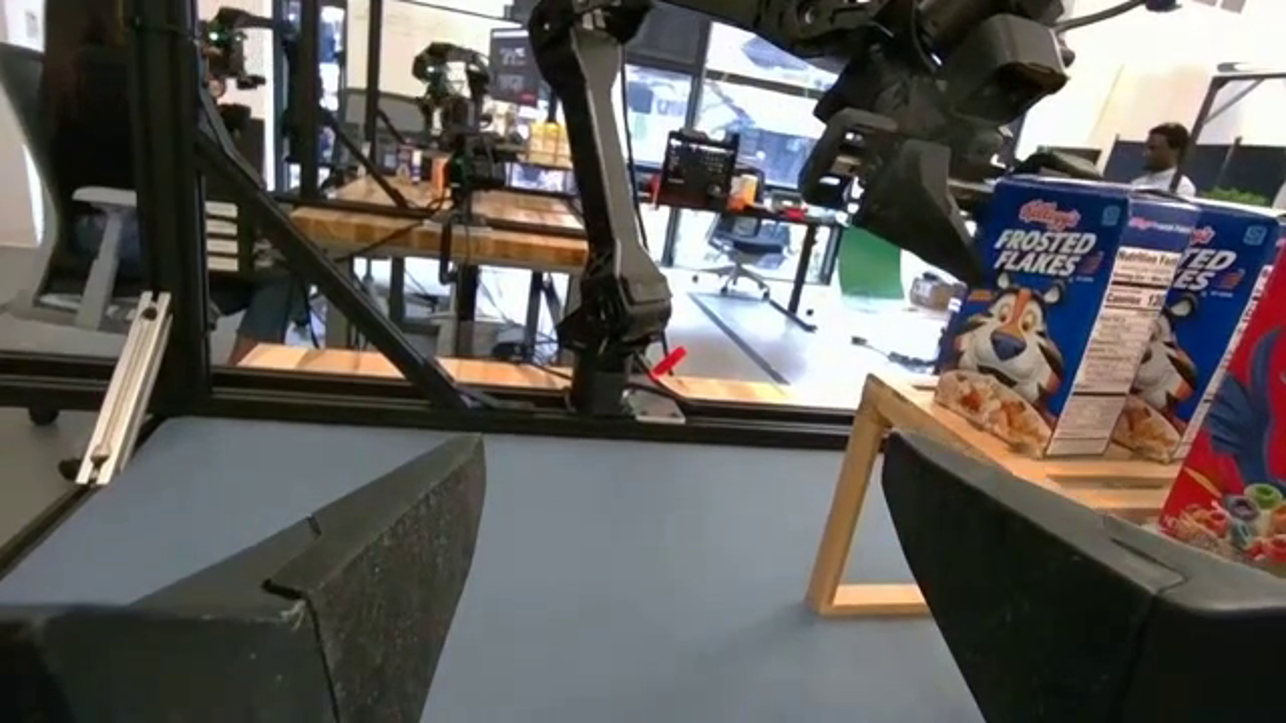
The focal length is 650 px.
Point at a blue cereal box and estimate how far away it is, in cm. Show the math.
Position in the image: (1082, 242)
Endpoints: (1004, 439), (1104, 183)
Apparent size = sqrt((1104 - 1004)^2 + (439 - 183)^2) = 275 px
Real size ≈ 12.3 cm
Distance = focal length * real size / apparent size = 650 * 12.3 / 275 = 29.1 cm
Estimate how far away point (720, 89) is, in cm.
382.7
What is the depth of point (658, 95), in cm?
373.0
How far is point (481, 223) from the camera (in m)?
1.572
